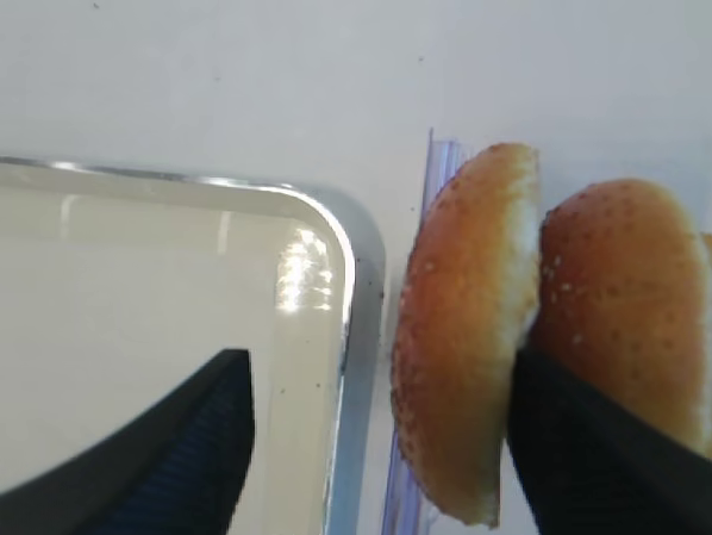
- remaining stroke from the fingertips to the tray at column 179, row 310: 98 mm.
